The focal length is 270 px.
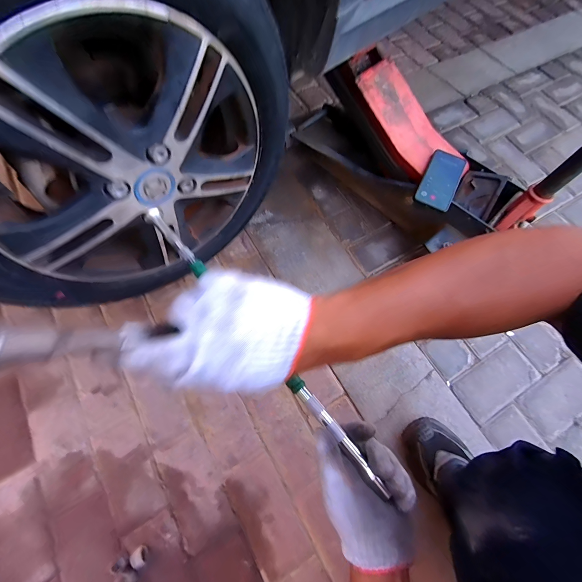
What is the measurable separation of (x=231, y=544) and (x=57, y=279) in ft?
1.774

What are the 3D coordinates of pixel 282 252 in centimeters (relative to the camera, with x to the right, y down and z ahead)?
(-2.3, -10.1, 71.4)

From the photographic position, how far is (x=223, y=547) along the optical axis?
497 mm

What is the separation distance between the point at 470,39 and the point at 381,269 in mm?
1090

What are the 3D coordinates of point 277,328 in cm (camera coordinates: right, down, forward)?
(-1.0, 3.0, 22.0)

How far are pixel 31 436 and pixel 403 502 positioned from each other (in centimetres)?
69.9

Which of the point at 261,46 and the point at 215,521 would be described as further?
the point at 215,521

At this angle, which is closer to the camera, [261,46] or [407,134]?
[261,46]

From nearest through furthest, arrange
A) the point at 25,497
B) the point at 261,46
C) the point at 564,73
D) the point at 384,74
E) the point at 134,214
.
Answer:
the point at 261,46 → the point at 134,214 → the point at 25,497 → the point at 384,74 → the point at 564,73

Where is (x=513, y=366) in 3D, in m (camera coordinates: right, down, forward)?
(0.506, 0.172, 0.624)

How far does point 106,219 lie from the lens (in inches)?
14.79

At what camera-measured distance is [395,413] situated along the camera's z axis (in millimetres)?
585

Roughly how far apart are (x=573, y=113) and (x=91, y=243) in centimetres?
153.0

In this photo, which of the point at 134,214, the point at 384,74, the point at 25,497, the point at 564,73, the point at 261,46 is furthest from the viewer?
the point at 564,73

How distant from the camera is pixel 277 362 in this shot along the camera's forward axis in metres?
0.222

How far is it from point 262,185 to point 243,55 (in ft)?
0.759

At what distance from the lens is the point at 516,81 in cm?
98.4

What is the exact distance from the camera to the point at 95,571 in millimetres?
470

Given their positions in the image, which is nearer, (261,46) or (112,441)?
(261,46)

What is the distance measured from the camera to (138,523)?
19.80 inches

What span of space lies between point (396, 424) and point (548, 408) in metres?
0.338

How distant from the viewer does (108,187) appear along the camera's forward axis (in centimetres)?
35.3

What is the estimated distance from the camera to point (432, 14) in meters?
1.103
